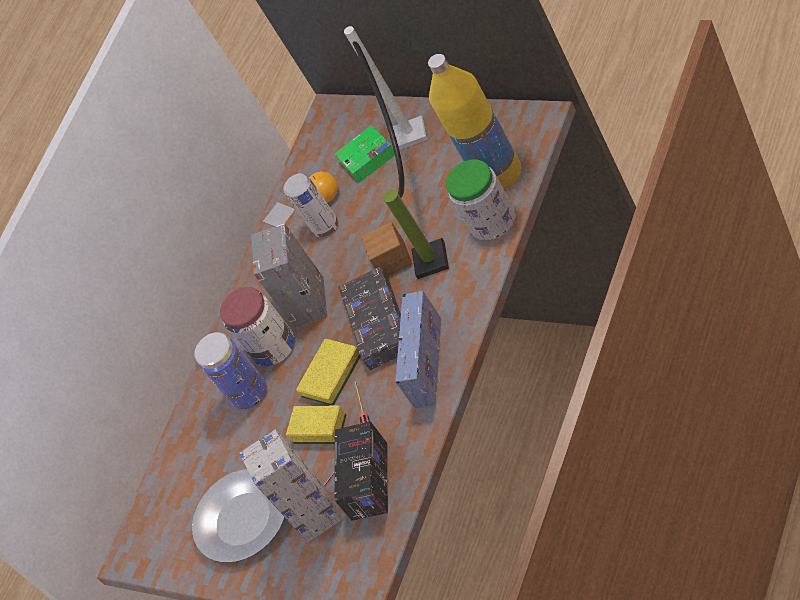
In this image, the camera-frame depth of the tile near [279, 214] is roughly 342 centimetres.
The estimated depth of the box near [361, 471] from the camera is 292 centimetres.
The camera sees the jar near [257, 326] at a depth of 313 centimetres.
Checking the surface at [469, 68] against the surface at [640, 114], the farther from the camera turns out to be the surface at [640, 114].
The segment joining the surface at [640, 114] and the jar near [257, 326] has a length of 152 centimetres.
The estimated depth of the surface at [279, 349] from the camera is 319 centimetres.
